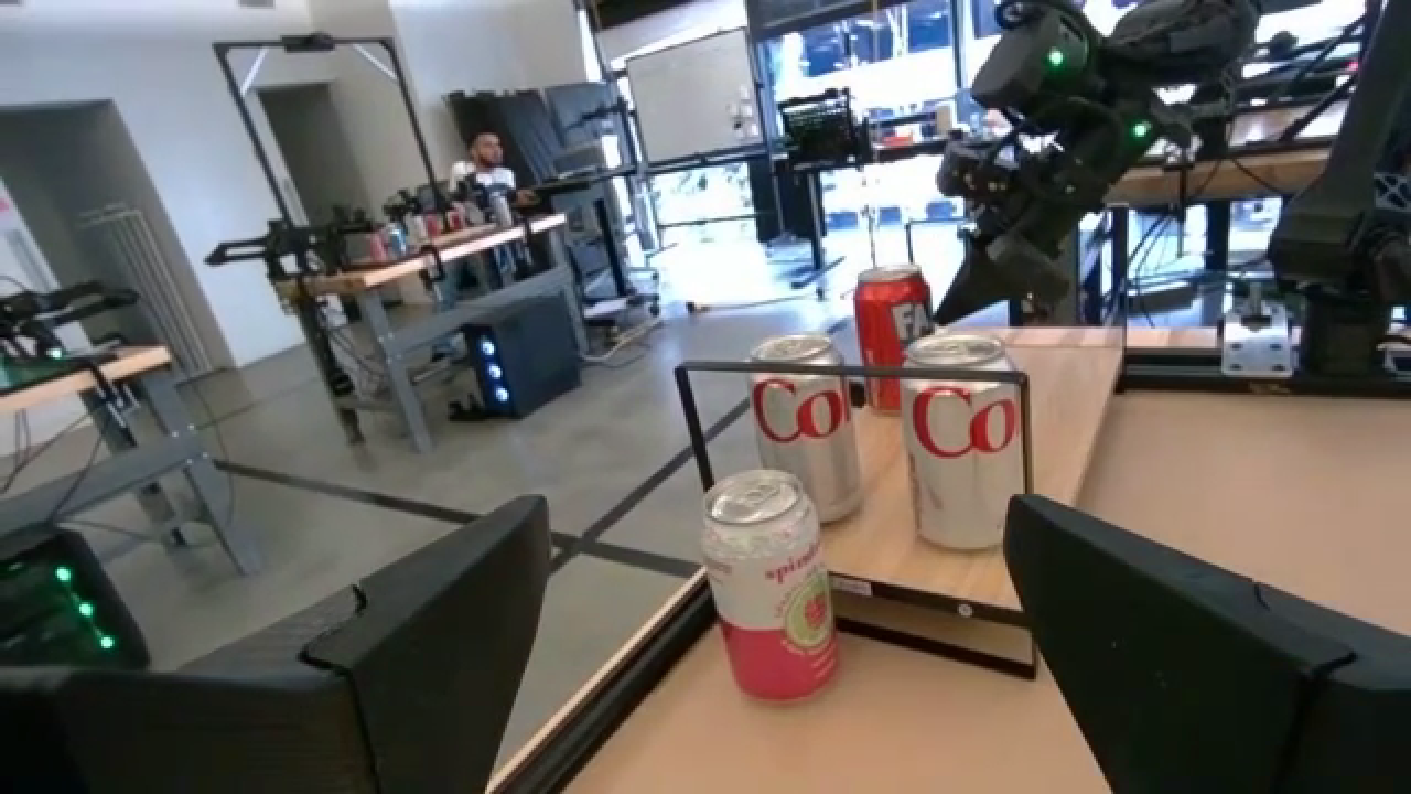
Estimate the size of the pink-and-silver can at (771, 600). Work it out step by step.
Actual span ≈ 13.0 cm
Edge pixels: (749, 470), (788, 701)
Apparent span = √((788 − 749)² + (701 − 470)²) = 234 px
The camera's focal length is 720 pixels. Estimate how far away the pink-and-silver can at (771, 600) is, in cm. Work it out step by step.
Depth = focal length × actual span ÷ apparent span = 720 × 13.0 ÷ 234 = 40.0 cm
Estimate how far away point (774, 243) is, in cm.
422.3
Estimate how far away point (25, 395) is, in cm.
133.2
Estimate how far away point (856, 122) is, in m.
3.469
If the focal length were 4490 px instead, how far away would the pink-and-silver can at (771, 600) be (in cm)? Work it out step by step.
Depth = focal length × actual span ÷ apparent span = 4490 × 13.0 ÷ 234 = 249.4 cm
